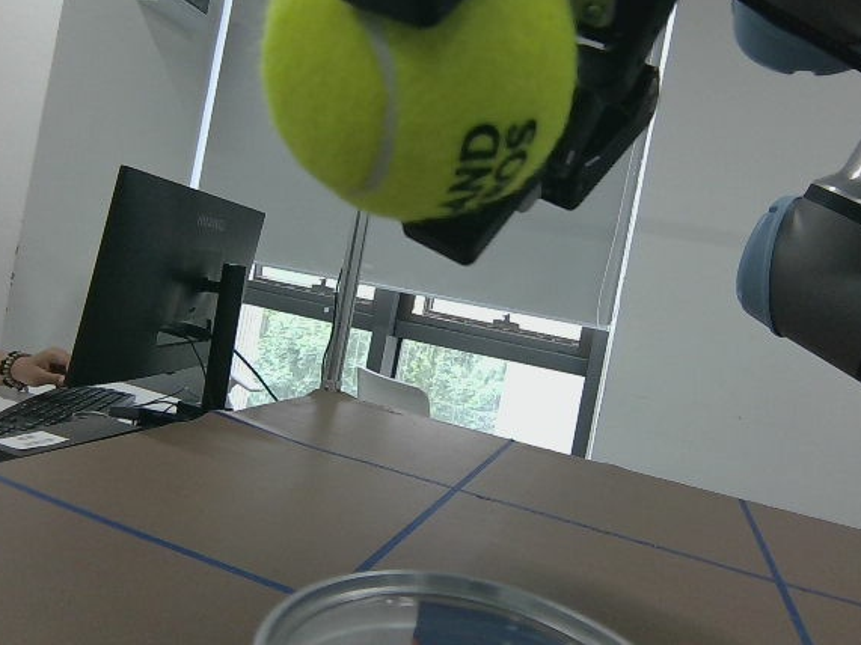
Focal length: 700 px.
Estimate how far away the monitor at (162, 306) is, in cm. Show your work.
Actual size ≈ 31.2 cm
Edge pixels: (148, 375), (188, 187)
Apparent size = sqrt((188 - 148)^2 + (375 - 187)^2) = 192 px
Depth = focal length * actual size / apparent size = 700 * 31.2 / 192 = 113.8 cm
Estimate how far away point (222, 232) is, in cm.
127.5
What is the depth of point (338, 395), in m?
1.395
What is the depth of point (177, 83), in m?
2.598
